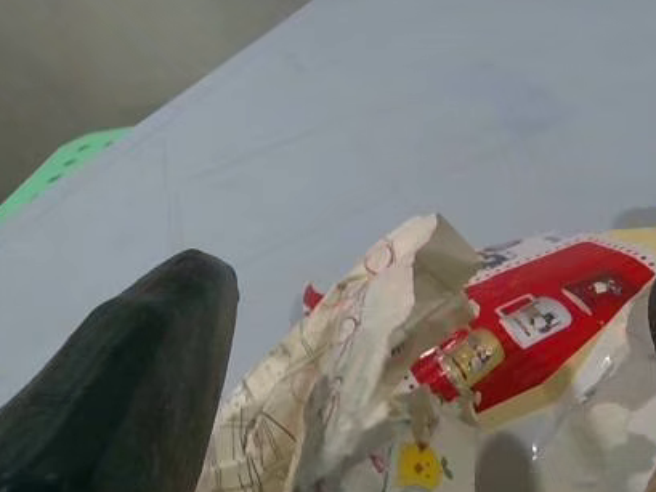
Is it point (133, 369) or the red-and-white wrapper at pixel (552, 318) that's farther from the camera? The red-and-white wrapper at pixel (552, 318), by depth.
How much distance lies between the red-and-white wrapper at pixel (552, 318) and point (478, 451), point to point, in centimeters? Best guess: 4.9 centimeters.
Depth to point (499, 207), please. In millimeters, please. Somewhere near 288 millimeters.
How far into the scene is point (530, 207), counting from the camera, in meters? Maybe 0.281 meters.
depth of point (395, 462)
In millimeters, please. Approximately 127 millimeters.
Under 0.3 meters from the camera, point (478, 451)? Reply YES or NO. YES
